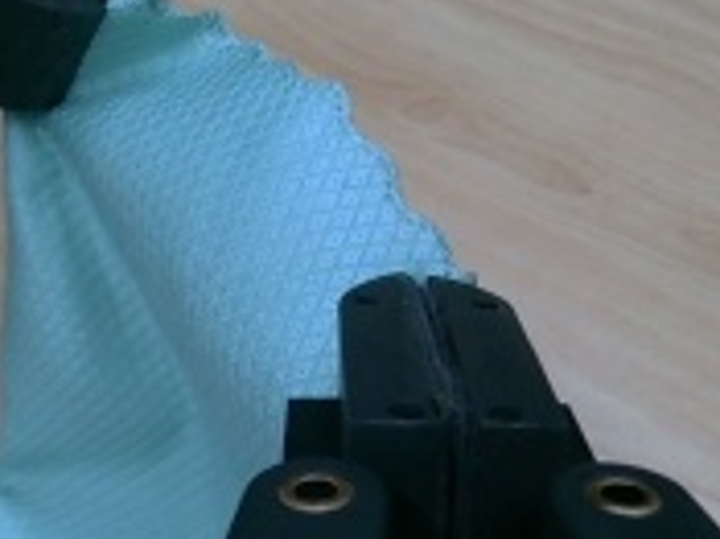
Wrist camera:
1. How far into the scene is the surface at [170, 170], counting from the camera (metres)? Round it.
Approximately 0.15m.
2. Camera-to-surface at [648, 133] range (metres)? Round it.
That's 0.27m.
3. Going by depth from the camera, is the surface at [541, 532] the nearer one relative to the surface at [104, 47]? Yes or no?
Yes.
